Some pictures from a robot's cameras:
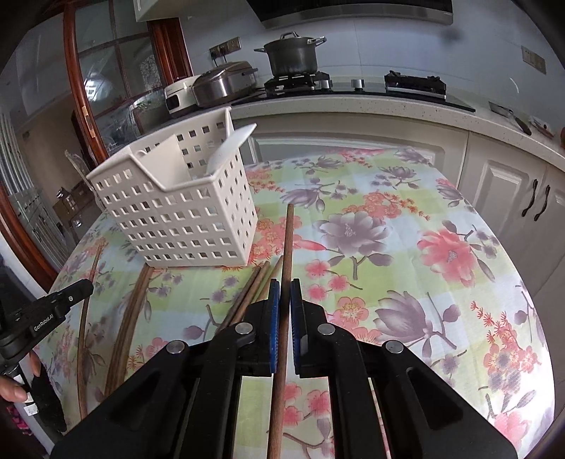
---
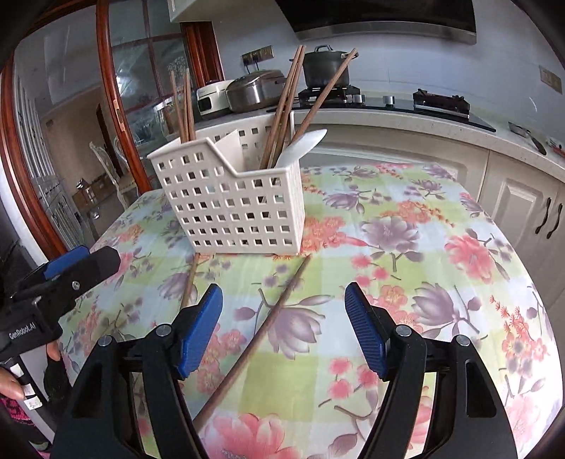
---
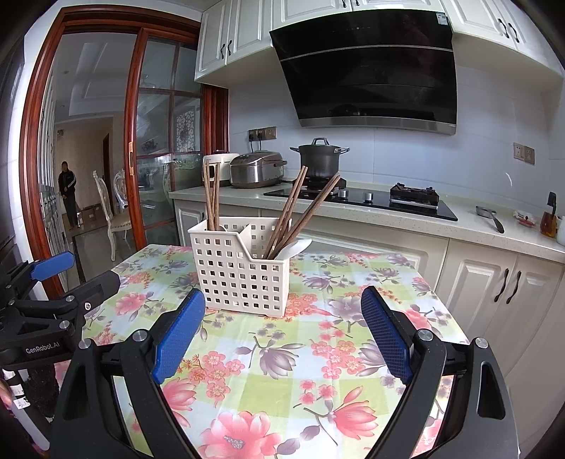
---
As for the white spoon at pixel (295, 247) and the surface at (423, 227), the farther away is the surface at (423, 227).
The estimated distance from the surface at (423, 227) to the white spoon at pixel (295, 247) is 48.9 cm.
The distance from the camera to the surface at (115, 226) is 199.1 cm.
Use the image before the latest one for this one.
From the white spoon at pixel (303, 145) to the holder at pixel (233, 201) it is 9.3 cm.
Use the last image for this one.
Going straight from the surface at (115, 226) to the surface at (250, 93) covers 205.7 cm.
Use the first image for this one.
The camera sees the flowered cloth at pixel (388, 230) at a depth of 23.2 cm.
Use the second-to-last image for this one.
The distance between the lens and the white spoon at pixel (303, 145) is 17.0 cm.
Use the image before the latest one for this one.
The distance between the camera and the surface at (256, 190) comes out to 20.0 cm.
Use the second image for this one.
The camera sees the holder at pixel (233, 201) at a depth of 21.9 cm.
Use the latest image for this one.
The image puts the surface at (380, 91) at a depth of 82.8 cm.
